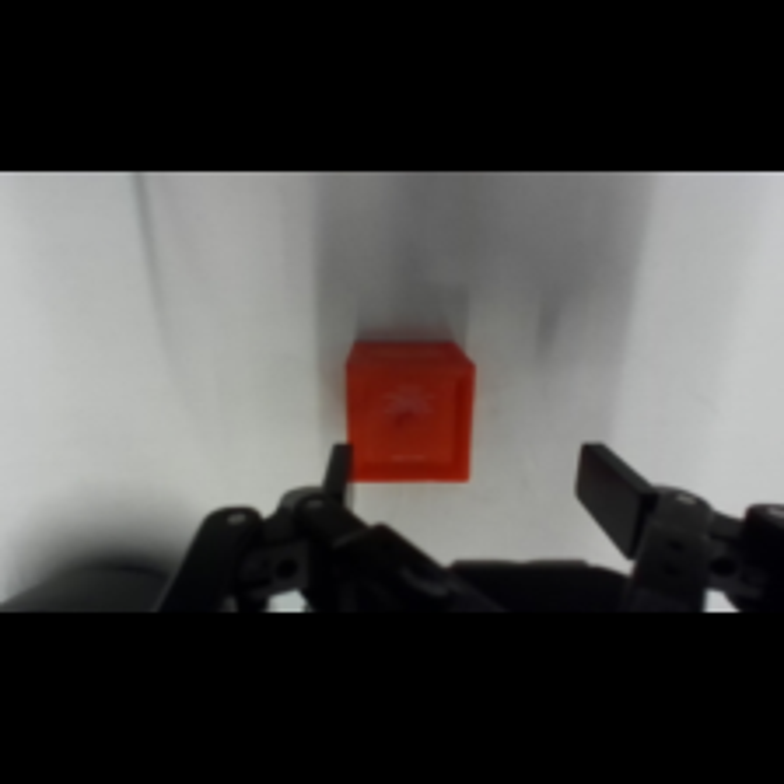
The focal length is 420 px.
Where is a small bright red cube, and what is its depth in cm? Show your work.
Pixel: (411, 404)
Opposite edges: (348, 413), (470, 413)
Apparent size = 470 − 348 = 122 px
True size ≈ 5.3 cm
Distance = focal length × true size / apparent size = 420 × 5.3 / 122 = 18.2 cm
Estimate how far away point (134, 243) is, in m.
0.207
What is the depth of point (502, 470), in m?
0.239
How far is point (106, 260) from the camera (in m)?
0.209
